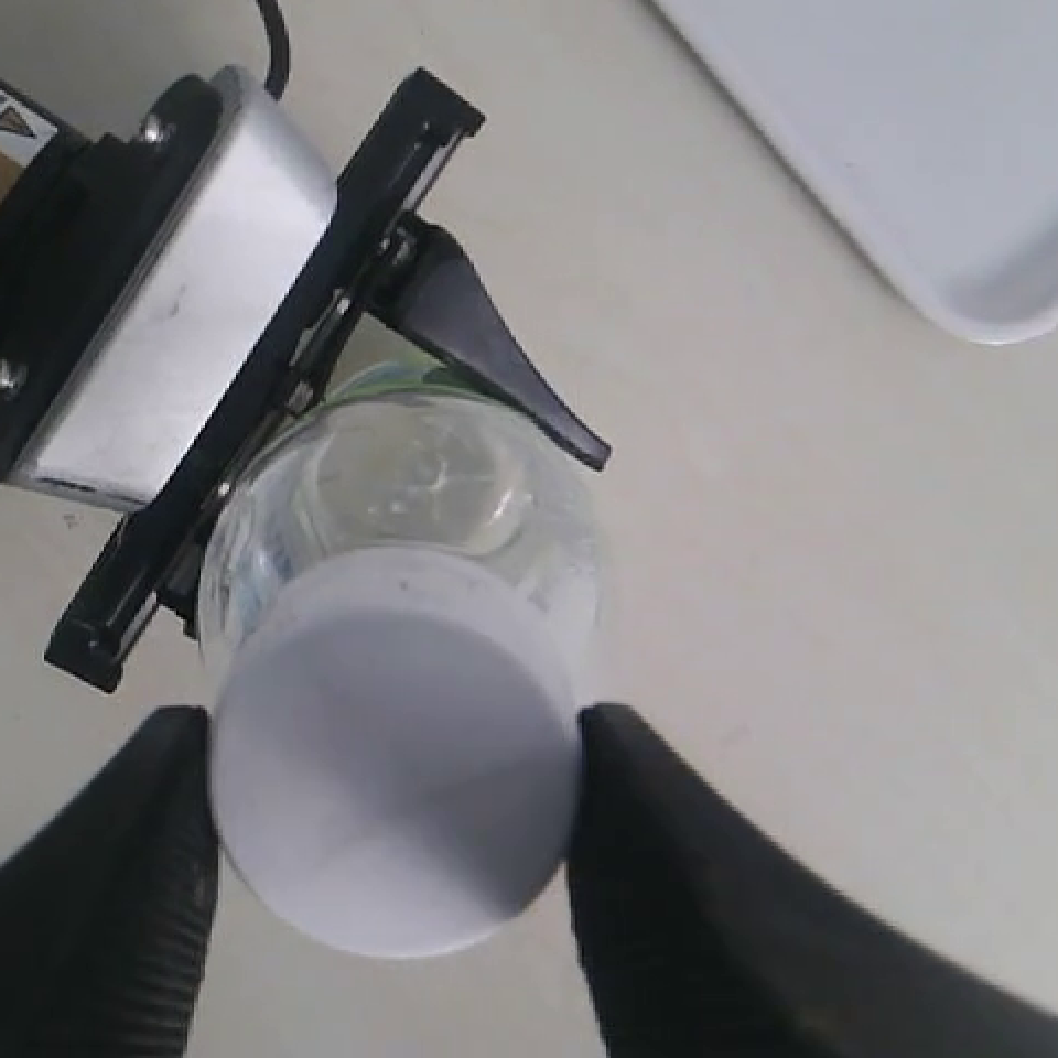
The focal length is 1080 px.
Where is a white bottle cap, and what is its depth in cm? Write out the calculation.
Location: (397, 761)
Opposite edges: (212, 752), (580, 752)
Span in the image = 580 - 212 = 368 px
Physical span ≈ 3.5 cm
Depth = focal length * physical span / span in the image = 1080 * 3.5 / 368 = 10.3 cm
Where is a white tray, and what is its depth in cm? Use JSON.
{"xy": [931, 120], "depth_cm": 34.7}
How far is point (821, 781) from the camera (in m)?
0.353
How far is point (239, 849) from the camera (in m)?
0.096
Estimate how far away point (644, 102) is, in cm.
34.5
